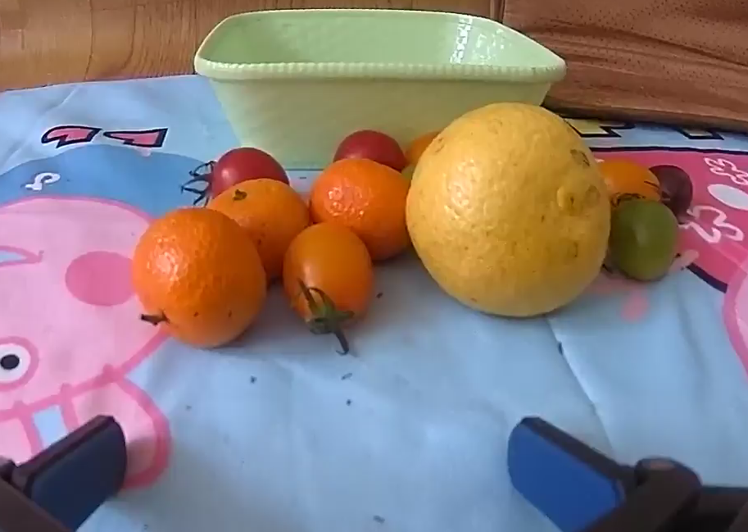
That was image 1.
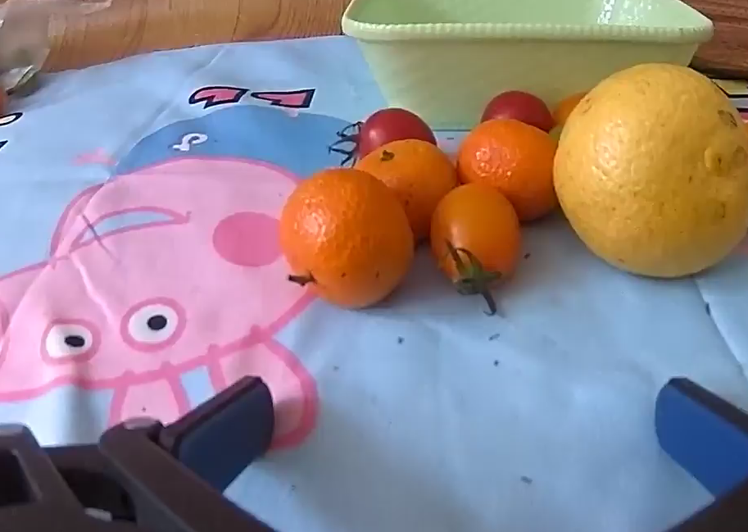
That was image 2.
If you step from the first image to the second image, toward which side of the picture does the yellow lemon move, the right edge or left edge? right edge
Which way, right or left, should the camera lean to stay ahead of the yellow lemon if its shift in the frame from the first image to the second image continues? right
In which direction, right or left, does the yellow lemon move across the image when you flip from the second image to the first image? left
